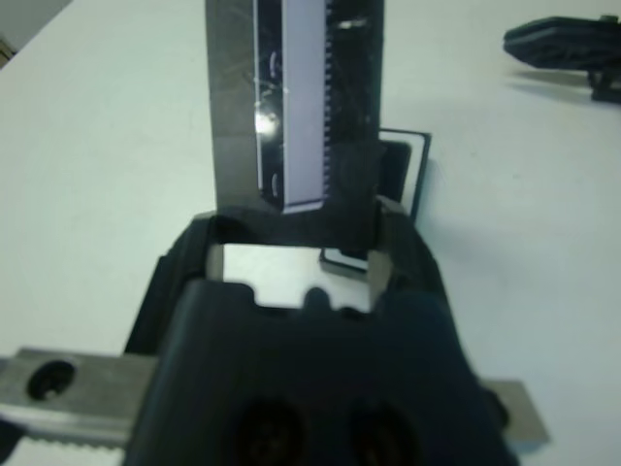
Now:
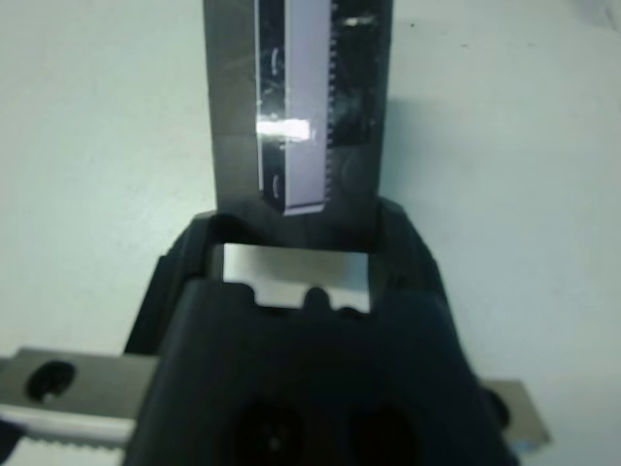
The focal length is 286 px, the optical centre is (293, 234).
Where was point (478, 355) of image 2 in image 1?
hidden
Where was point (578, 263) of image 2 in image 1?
[590, 376]
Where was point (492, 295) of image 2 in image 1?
hidden
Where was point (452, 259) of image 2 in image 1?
[482, 350]
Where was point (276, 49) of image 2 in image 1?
moved
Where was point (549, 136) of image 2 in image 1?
[583, 264]
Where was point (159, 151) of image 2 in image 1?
hidden
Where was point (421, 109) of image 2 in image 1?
[475, 223]
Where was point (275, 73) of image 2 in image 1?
moved
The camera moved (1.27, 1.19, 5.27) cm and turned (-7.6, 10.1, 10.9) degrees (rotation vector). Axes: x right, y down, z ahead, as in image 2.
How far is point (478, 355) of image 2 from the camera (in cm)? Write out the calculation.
Match in image 1: hidden, so can't triangulate
Depth ≈ 11.0 cm
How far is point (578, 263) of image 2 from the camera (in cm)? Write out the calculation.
Match in image 1: (590, 376)
Lens distortion: too large to triangulate
Depth ≈ 11.7 cm
